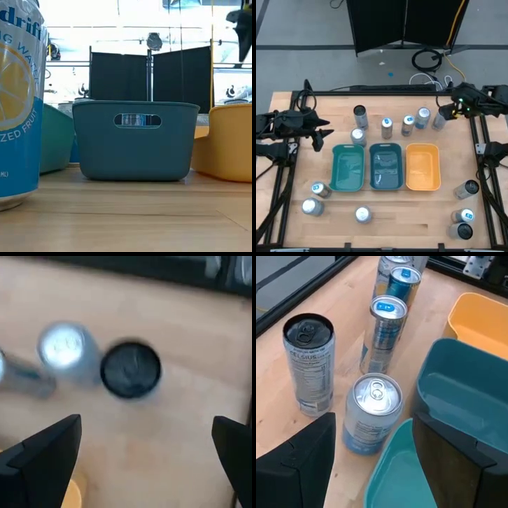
Query: How much approach distance remains between the fingertips and the plain can at (371, 413), in cm? Roughly is fine.
Result: About 12 cm.
